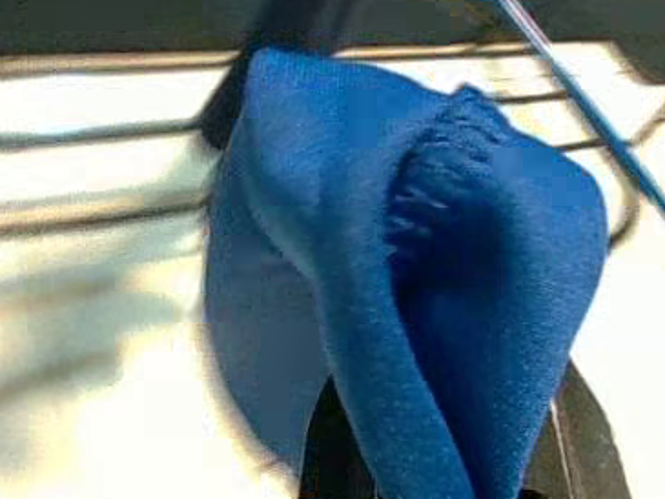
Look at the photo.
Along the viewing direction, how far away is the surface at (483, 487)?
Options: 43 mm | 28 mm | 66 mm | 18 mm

66 mm

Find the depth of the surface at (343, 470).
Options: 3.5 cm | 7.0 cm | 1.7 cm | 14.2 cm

7.0 cm

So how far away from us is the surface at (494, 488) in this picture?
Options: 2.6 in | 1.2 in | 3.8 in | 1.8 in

2.6 in

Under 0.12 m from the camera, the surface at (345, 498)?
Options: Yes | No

Yes

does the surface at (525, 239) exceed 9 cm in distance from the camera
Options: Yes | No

No

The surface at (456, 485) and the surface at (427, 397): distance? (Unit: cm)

0.8 cm

